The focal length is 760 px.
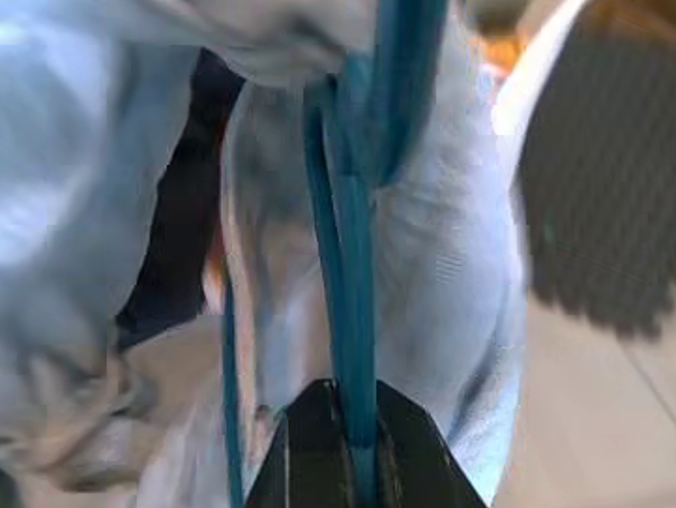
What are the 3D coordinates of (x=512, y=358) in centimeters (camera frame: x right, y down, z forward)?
(3.0, 1.8, 13.1)

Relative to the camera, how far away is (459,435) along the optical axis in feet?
0.418

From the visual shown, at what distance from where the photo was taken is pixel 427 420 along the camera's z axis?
0.287ft

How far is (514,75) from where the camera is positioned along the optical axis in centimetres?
69.7

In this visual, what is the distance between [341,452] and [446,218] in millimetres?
47

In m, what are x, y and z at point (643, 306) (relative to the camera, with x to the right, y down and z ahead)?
(0.442, 0.077, 1.123)

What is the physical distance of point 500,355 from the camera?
12.9 centimetres

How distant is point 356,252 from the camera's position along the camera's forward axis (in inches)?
3.51

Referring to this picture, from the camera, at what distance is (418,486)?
0.254ft

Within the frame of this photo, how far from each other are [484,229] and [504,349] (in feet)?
0.075

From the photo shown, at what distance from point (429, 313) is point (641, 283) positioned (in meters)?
1.093

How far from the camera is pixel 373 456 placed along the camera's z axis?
8.4cm

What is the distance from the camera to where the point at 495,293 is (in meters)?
0.124

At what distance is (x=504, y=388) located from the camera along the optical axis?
5.16 inches

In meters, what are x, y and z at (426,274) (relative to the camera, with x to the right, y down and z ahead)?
(0.014, 0.003, 0.121)
